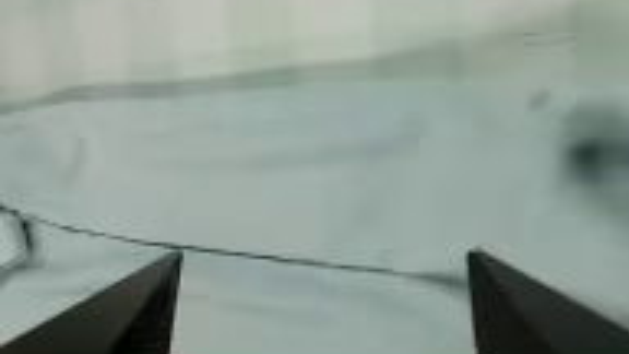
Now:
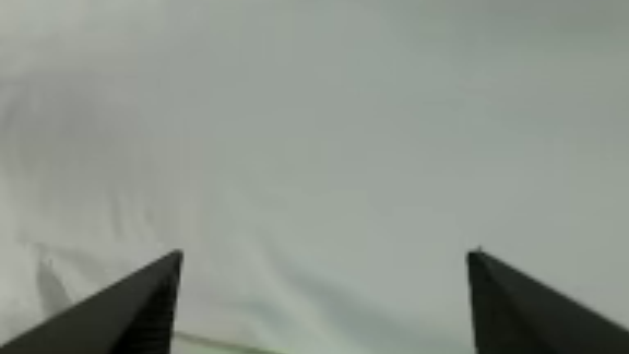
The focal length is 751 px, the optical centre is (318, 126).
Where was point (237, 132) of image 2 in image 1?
out of view
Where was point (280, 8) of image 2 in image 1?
out of view
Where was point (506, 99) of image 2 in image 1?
out of view
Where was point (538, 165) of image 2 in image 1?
out of view
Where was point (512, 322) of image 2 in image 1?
on the gripper
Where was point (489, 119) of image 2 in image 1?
out of view
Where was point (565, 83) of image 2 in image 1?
out of view
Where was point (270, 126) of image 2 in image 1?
out of view
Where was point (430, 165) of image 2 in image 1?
out of view
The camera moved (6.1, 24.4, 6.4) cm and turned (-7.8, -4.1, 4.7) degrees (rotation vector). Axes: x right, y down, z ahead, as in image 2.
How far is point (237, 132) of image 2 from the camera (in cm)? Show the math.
Match in image 1: out of view, so can't triangulate
Depth ≈ 35.8 cm
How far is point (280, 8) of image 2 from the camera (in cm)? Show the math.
Match in image 1: out of view, so can't triangulate
Depth ≈ 31.9 cm
